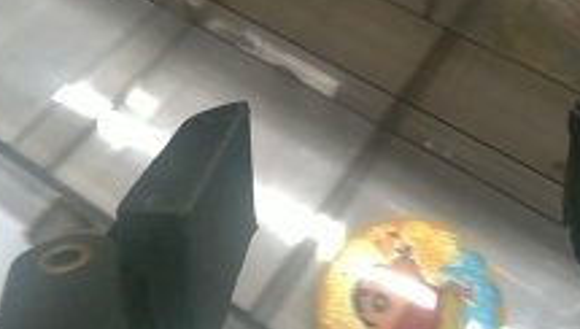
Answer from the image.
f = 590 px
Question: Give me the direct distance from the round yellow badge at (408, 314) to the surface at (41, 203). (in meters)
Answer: about 0.099 m

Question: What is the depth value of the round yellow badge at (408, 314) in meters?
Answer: about 0.140 m

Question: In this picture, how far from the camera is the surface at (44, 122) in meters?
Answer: about 0.174 m

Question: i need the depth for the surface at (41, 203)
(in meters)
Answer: about 0.164 m

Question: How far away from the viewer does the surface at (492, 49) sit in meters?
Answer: about 0.133 m

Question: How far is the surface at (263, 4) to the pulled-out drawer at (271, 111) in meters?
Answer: about 0.039 m

